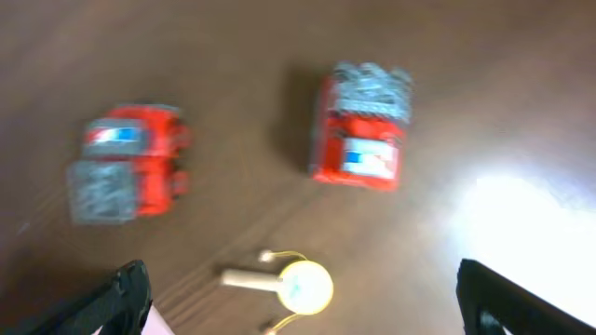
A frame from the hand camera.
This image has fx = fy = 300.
[request] Still short of the red toy car near (127,180) after the jaws advance 300 mm straight ahead?
[reply] No
[request] The red toy car near (127,180) is on the left or the right of the end effector?
[reply] Left
